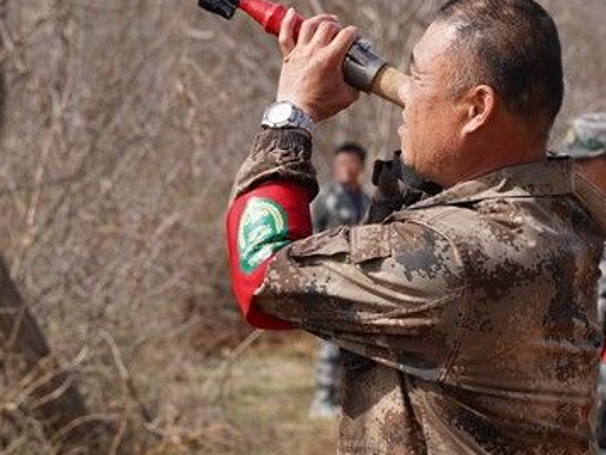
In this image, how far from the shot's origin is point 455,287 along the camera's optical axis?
262cm

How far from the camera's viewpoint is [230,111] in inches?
441

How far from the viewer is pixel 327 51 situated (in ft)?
9.45

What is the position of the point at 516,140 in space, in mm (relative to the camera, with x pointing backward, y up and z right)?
(-2784, 160, 394)

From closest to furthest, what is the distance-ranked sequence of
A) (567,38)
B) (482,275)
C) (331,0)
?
1. (482,275)
2. (331,0)
3. (567,38)

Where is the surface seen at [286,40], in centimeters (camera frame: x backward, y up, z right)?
(-296, 37, -3)

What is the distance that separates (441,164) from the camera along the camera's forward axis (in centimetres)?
281

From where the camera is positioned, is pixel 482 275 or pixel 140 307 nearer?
pixel 482 275

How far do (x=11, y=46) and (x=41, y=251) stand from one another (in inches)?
43.9

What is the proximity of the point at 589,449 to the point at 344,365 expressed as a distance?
0.50 meters

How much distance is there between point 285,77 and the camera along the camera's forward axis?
292cm

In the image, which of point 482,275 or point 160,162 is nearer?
point 482,275

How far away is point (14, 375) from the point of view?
7219 millimetres

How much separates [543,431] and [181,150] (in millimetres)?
7034

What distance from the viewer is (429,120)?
9.12ft

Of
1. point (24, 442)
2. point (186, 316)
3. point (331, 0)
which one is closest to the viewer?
point (24, 442)

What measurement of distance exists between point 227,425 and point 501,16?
5673mm

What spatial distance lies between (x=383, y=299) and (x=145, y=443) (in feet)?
18.1

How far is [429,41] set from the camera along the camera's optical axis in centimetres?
277

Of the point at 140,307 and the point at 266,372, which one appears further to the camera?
the point at 266,372

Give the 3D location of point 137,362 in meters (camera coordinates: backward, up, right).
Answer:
(-8.40, -0.75, -0.93)

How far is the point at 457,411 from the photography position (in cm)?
270

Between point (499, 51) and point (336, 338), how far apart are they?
1.95ft
